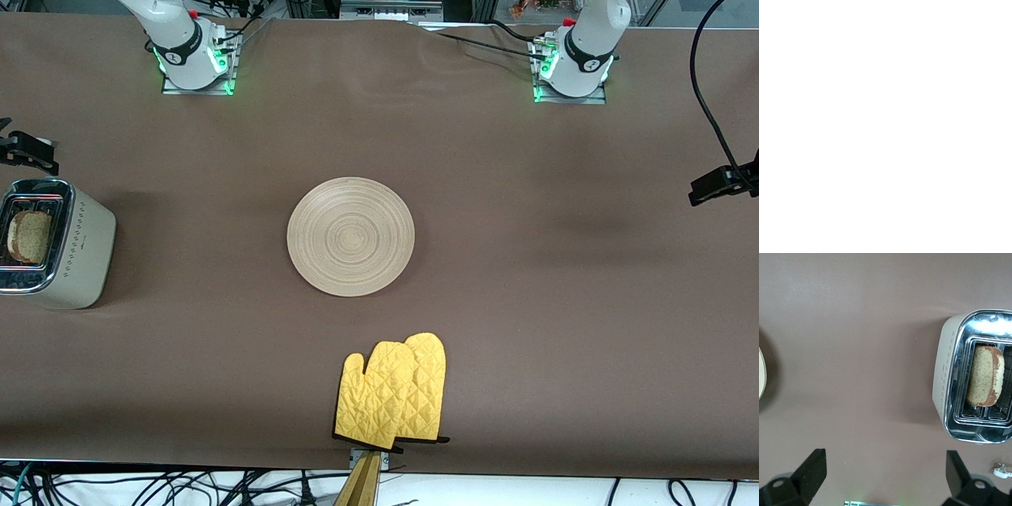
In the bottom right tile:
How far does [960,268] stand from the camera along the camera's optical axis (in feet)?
1.538

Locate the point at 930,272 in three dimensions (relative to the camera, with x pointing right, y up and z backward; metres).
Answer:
(0.106, 0.256, -0.477)

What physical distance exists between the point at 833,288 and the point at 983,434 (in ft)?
1.548

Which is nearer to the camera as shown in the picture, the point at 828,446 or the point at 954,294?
the point at 954,294

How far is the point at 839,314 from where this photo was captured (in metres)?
0.519

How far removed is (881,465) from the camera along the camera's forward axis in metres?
0.615

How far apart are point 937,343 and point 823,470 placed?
436mm

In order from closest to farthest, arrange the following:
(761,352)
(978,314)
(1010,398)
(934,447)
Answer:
(978,314) → (1010,398) → (761,352) → (934,447)

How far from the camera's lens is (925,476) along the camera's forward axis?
613 mm

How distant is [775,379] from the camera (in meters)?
0.576

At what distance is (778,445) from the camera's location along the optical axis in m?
0.624

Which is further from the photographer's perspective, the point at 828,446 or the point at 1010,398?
the point at 828,446

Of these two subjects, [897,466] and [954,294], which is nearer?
[954,294]

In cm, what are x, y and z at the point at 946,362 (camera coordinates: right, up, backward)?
(11.8, 3.4, -38.7)

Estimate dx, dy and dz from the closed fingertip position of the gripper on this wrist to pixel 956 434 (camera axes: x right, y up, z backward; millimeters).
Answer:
(133, -45, -219)

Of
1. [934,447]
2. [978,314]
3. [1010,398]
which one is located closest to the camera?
[978,314]

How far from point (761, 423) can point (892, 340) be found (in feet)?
1.465

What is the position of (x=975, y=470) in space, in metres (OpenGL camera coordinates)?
(0.274, -0.278, -0.594)

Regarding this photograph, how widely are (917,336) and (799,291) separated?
1.021 ft

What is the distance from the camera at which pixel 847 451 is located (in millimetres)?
612

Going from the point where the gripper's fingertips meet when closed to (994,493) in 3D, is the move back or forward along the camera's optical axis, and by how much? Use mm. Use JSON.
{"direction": "back", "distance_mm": 68}

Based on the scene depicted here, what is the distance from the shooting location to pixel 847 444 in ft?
1.988

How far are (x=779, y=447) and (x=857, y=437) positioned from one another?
23.5 centimetres

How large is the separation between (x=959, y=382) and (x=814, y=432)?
17.48 inches

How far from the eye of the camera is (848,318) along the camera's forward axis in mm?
519

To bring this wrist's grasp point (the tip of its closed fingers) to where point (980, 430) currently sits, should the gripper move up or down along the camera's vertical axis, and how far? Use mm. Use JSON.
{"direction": "down", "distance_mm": 38}

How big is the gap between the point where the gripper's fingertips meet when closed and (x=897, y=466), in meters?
0.493
